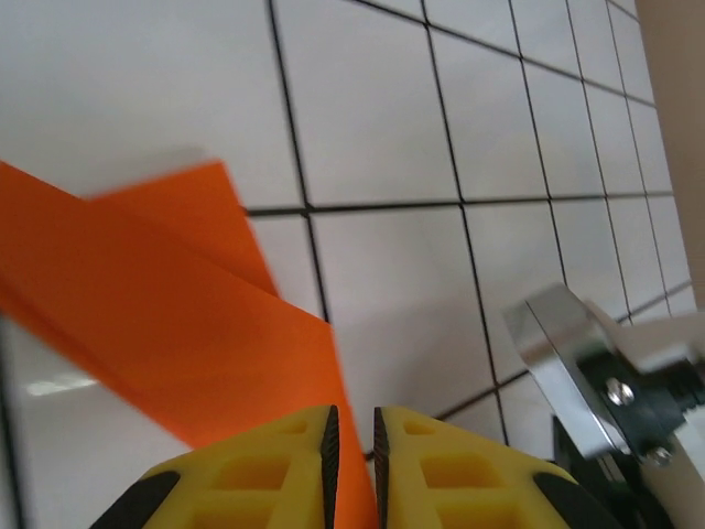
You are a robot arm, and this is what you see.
- What distance is the paper at column 187, row 331 from the camera at, in cm?
= 13.4
- Is the point at column 596, row 465 nearer the camera than the point at column 403, row 200, or is it the reverse?
= point at column 596, row 465
- I want to know how far the point at column 313, row 203 is from the paper at column 187, row 331. In cm, please.
= 6.9
